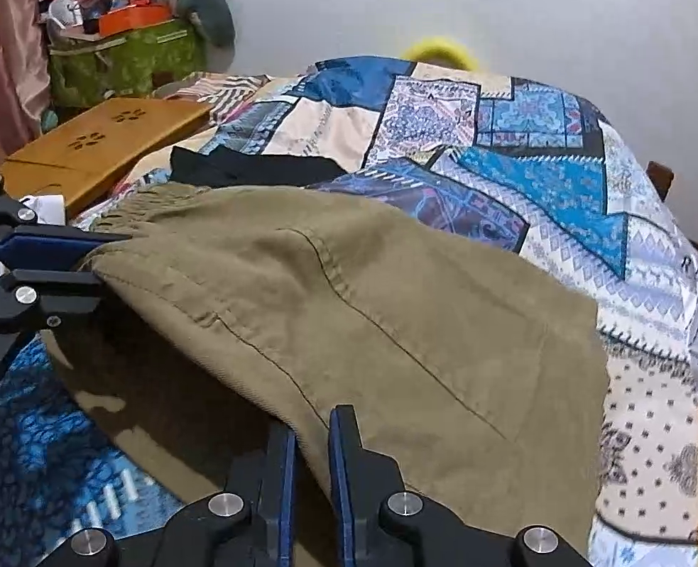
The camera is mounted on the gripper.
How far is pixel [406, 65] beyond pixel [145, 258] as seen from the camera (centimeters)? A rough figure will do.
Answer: Around 71 cm
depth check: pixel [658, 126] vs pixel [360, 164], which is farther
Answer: Pixel [658, 126]
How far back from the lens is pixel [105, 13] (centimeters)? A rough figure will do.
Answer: Around 131 cm
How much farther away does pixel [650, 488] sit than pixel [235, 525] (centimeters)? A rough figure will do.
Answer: Around 18 cm
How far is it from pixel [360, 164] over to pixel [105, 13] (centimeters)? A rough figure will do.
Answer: Around 145 cm
